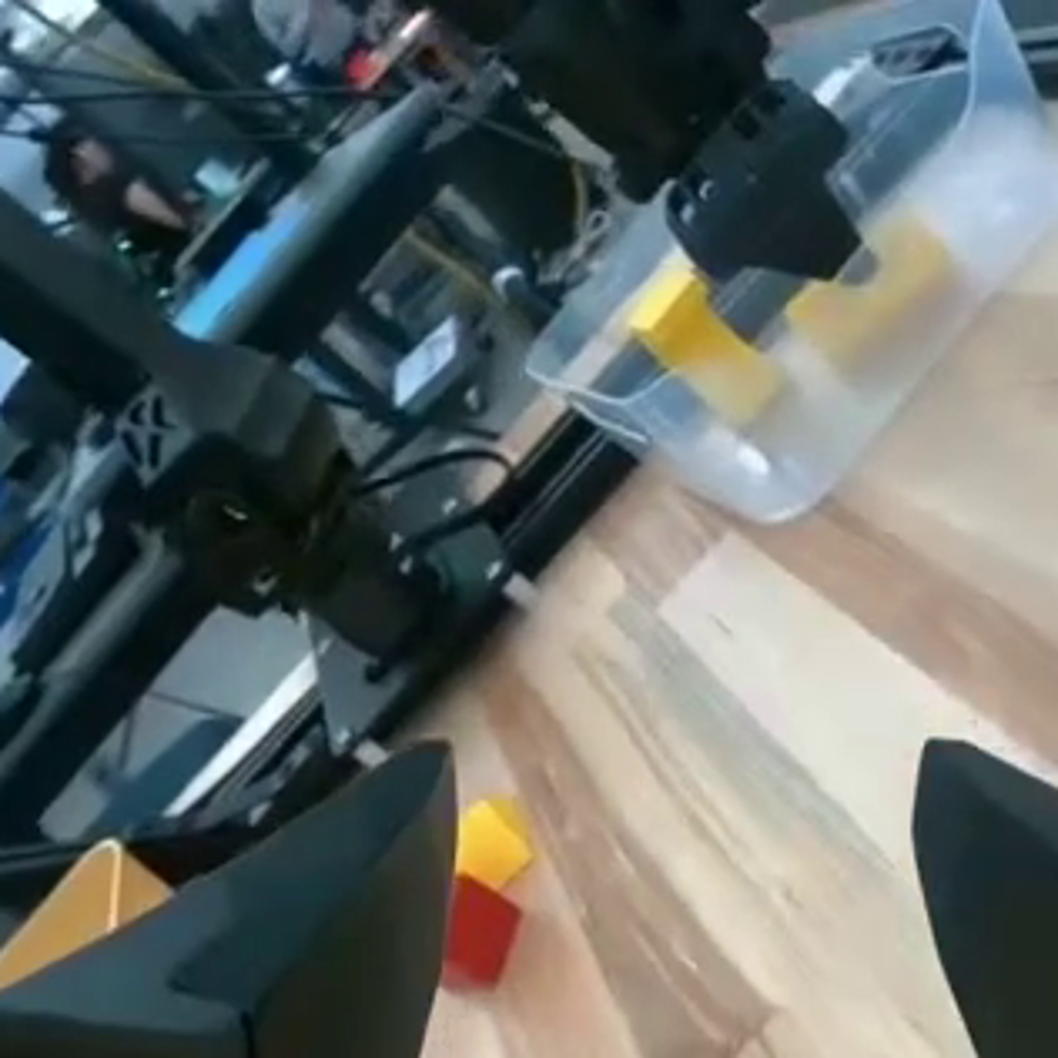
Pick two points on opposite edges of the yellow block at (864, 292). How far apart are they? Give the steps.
Actual size ~ 6.0 cm
Endpoints: (806, 337), (937, 238)
Size in pixels = sqrt((937 - 806)**2 + (337 - 238)**2) = 164 px
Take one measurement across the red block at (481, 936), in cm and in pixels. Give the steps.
Actual size ~ 3.3 cm
Endpoints: (473, 986), (490, 887)
Size in pixels = sqrt((490 - 473)**2 + (986 - 887)**2) = 100 px
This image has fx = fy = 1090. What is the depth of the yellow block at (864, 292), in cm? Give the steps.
Depth = focal length * actual size / size in pixels = 1090 * 6.0 / 164 = 39.9 cm
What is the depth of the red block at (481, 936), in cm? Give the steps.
Depth = focal length * actual size / size in pixels = 1090 * 3.3 / 100 = 36.0 cm
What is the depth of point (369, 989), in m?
0.076
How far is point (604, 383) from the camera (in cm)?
50.4
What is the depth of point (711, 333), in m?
0.446
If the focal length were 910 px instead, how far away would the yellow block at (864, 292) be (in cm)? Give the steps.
Depth = focal length * actual size / size in pixels = 910 * 6.0 / 164 = 33.3 cm
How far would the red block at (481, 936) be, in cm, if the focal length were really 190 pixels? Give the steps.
Depth = focal length * actual size / size in pixels = 190 * 3.3 / 100 = 6.3 cm
